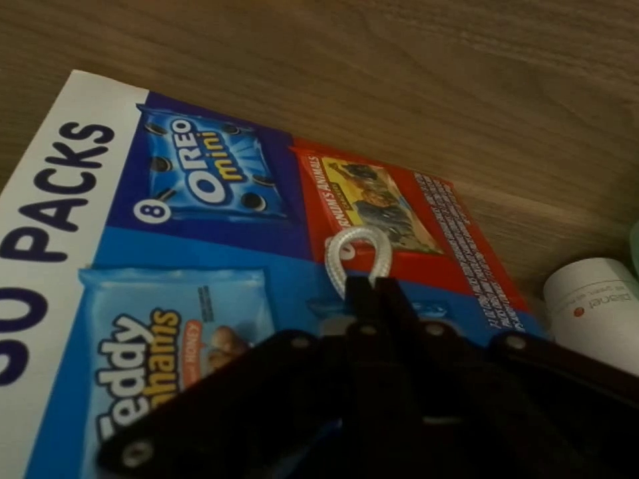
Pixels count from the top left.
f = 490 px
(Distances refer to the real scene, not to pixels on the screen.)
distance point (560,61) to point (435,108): 6.9 cm
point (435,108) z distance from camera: 29.2 cm
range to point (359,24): 25.6 cm
